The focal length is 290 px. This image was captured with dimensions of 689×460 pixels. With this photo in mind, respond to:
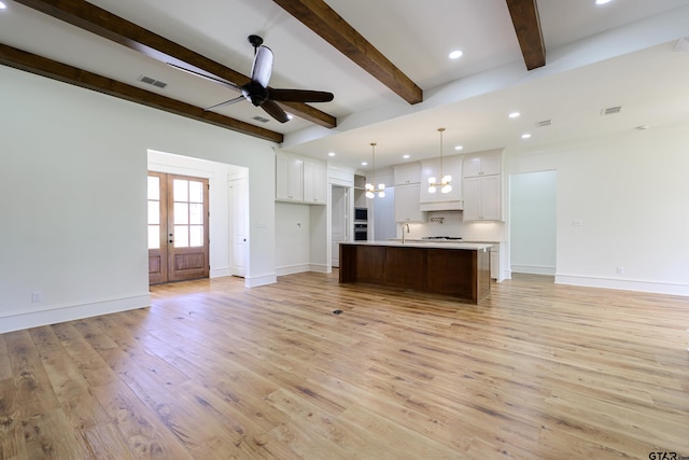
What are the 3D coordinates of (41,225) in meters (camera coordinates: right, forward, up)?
(-3.77, 3.63, 0.05)

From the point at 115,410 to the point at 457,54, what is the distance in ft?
14.8

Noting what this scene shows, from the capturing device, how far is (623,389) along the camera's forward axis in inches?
85.1

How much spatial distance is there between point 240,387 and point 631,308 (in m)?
5.35

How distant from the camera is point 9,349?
2.91 meters

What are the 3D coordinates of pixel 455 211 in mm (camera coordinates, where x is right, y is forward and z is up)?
(2833, 7422, 465)

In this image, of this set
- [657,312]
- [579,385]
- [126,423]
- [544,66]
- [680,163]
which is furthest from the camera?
[680,163]

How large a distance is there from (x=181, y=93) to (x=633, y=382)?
603 centimetres

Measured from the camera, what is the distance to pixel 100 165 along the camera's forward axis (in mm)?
4105

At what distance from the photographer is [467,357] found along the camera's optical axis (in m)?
2.72

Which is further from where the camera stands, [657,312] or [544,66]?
[657,312]

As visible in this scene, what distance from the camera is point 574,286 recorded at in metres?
5.89

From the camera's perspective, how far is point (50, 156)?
12.2ft

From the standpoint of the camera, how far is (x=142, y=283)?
14.8 feet

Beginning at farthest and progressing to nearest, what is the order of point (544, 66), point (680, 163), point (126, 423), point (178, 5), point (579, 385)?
point (680, 163)
point (544, 66)
point (178, 5)
point (579, 385)
point (126, 423)

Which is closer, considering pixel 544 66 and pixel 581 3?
pixel 581 3

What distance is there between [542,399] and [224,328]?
3.23m

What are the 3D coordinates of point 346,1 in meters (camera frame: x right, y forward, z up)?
(0.01, 2.58, 2.01)

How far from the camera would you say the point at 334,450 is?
159 cm

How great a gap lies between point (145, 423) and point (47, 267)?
127 inches

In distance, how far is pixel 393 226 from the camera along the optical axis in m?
9.47

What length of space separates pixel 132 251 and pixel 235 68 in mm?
3059

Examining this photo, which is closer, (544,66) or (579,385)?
(579,385)
